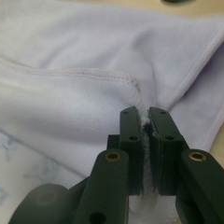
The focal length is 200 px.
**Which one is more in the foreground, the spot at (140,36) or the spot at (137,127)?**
the spot at (137,127)

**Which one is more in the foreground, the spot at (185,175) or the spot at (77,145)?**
the spot at (185,175)

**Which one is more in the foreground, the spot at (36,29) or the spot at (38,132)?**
the spot at (38,132)

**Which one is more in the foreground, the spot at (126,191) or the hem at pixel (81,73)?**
the spot at (126,191)

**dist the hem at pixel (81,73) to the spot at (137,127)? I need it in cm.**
8.7 centimetres

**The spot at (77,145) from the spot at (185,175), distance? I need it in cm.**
10.4 centimetres

